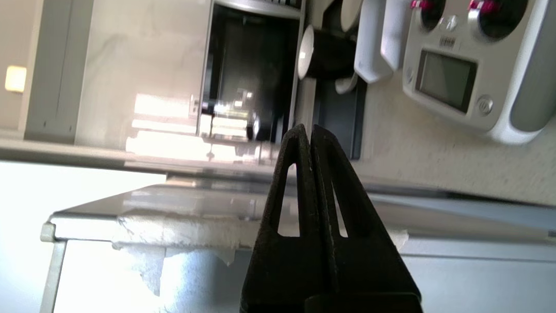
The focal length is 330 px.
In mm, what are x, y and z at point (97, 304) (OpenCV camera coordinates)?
(-90, 74, 167)

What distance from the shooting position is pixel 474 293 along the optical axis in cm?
22.1

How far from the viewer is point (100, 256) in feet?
0.534

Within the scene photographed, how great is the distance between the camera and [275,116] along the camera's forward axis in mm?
997

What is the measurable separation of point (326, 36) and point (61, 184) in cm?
60.4

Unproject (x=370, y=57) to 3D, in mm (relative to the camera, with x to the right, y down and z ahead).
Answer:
(143, -154, 508)

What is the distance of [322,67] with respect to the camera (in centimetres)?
59.6

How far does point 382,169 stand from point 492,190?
19.3 centimetres

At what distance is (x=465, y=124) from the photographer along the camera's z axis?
290 millimetres

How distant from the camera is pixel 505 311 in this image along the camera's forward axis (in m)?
0.220

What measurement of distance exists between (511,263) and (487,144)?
133mm

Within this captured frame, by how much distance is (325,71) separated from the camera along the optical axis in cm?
60.4

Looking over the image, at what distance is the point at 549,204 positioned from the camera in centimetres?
25.3
